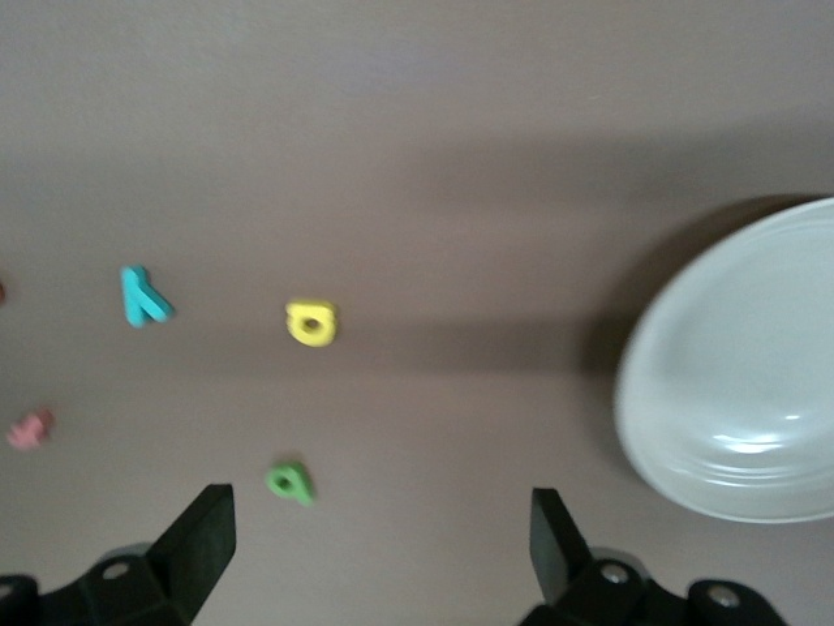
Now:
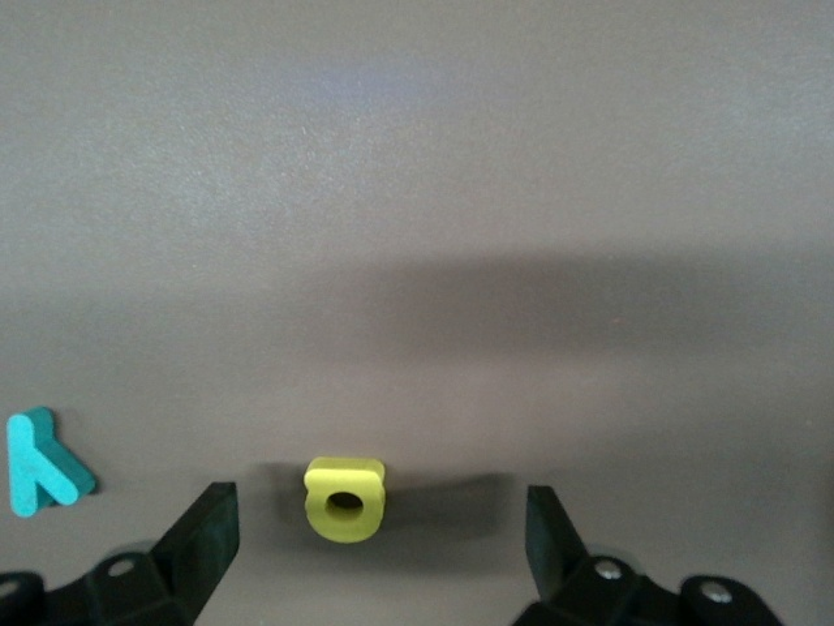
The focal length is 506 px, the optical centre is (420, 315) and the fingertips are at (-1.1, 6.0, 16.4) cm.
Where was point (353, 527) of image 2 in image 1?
[316, 337]
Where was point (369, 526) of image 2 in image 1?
[326, 338]
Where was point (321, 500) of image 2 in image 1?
[296, 320]
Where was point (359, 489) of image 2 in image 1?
[320, 318]
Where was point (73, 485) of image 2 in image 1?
[162, 311]
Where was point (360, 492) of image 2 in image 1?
[321, 319]
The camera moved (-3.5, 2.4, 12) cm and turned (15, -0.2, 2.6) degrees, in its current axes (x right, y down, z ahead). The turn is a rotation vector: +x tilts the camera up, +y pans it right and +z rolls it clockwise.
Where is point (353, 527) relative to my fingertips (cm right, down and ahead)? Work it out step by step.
In image 1: (316, 337)
Lens distortion: small
Corrected for the turn = (316, 337) rotated by (-15, 0.2, -2.6) degrees = (317, 479)
Disparity in y = 479 - 527 = -48 px
Pixels from centre = 479 - 315 = 164 px
Depth = (focal length * move down - pixels from centre * move ahead) / disparity = (506 * 2.4 - 164 * 12) / (-48) = (1214.4 - 1968) / (-48) = -753.6 / (-48) = 15.7 cm
Right of the camera = (x - centre x) * depth / focal length = (353 - 420) * 15.7 / 506 = -2.1 cm
Down from the camera = (y - centre y) * depth / focal length = (527 - 315) * 15.7 / 506 = 6.6 cm
From the fingertips = (right, down, depth) - fingertips = (-2.1, 6.6, 15.7) - (-1.1, 6.0, 16.4) = (-1.0, 0.6, -0.7) cm
Would closing now pinch that exact spot? yes
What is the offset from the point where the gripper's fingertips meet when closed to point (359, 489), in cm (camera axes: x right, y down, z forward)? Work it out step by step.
In image 1: (320, 318)
Lens distortion: small
Corrected for the turn = (320, 318) rotated by (-15, 0.2, -2.6) degrees = (321, 458)
Disparity in x = 321 - 359 = -38 px
Pixels from centre = 321 - 420 = -99 px
Depth = (focal length * move right - pixels from centre * move ahead) / disparity = (506 * (-3.5) - (-99) * 12) / (-38) = (-1771 - (-1188)) / (-38) = -583 / (-38) = 15.3 cm
Right of the camera = (x - centre x) * depth / focal length = (359 - 420) * 15.3 / 506 = -1.8 cm
Down from the camera = (y - centre y) * depth / focal length = (489 - 315) * 15.3 / 506 = 5.3 cm
From the fingertips = (right, down, depth) - fingertips = (-1.8, 5.3, 15.3) - (-1.1, 6.0, 16.4) = (-0.7, -0.7, -1.1) cm
Would closing now pinch that exact spot? yes
